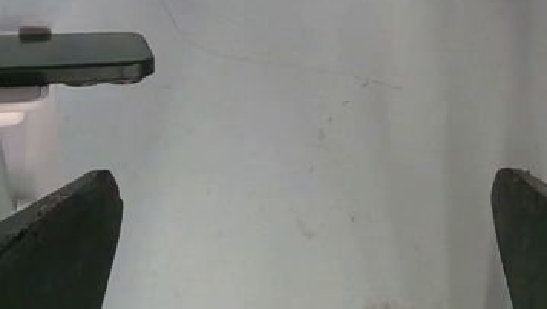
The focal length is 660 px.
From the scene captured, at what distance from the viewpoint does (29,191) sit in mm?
354

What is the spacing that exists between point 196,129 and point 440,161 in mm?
159

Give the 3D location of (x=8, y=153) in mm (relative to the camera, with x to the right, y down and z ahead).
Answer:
(-139, -1, 356)

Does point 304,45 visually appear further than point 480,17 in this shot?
No

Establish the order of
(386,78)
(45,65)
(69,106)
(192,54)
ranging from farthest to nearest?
(386,78), (192,54), (69,106), (45,65)

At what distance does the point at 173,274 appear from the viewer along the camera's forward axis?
36.8 cm

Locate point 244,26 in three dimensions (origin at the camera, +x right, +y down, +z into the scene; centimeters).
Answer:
(-1.8, -8.1, 41.3)

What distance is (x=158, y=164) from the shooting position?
38.0 centimetres

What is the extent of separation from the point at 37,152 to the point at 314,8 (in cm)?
19.4

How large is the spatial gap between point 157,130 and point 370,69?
14.4 cm

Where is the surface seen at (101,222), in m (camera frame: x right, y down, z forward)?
(-0.035, 0.014, 0.140)

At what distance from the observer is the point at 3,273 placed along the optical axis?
0.098 m

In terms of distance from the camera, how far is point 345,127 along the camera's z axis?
16.34 inches

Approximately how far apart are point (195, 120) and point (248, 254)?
8.4 cm

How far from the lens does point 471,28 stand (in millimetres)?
458

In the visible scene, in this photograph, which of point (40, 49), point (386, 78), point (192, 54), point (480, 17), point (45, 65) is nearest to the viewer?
point (45, 65)

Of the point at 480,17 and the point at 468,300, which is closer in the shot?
the point at 468,300

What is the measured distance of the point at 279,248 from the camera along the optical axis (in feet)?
1.269

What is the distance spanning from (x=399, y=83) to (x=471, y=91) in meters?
0.054

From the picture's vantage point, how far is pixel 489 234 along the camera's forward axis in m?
0.423

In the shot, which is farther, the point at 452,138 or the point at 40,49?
the point at 452,138

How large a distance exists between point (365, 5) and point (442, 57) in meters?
0.064

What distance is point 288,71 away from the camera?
16.31 inches
